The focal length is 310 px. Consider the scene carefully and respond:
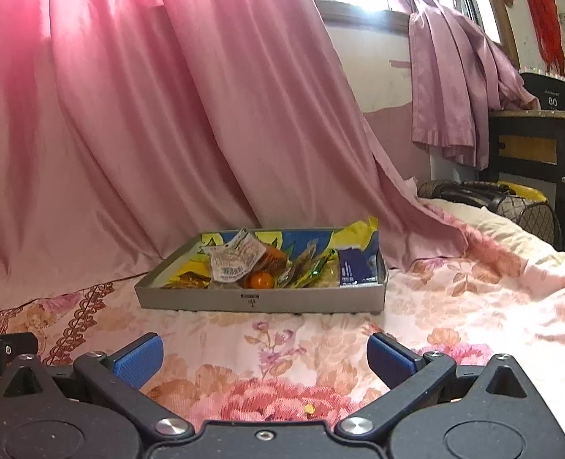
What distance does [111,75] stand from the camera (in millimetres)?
511

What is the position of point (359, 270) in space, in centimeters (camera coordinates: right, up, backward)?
(10.1, -5.3, -40.5)

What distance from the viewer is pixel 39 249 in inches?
20.95

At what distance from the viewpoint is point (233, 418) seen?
229 millimetres

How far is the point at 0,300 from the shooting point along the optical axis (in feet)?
1.34

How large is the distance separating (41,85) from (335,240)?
0.76 metres

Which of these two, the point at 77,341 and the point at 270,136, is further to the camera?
the point at 270,136

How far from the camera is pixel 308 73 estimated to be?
1.849ft

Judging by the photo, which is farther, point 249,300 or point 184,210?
point 184,210

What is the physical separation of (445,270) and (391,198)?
20.8 centimetres

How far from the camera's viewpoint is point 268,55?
56.4 centimetres

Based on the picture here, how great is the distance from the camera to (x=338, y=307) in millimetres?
369

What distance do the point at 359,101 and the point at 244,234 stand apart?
478mm

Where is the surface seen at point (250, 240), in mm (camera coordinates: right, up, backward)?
(-51, -18, -495)

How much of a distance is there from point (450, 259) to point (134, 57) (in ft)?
2.29

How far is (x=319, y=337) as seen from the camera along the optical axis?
33.1cm

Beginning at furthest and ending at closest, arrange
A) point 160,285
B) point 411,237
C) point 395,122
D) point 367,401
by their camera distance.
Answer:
point 395,122 > point 411,237 > point 160,285 > point 367,401

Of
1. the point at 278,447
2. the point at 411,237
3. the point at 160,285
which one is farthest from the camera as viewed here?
the point at 411,237

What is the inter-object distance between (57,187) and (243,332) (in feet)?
1.79

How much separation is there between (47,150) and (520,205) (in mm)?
993

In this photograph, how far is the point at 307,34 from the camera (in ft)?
1.73

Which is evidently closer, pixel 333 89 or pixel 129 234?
pixel 333 89

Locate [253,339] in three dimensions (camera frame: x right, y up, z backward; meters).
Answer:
(-0.032, -0.123, -0.338)
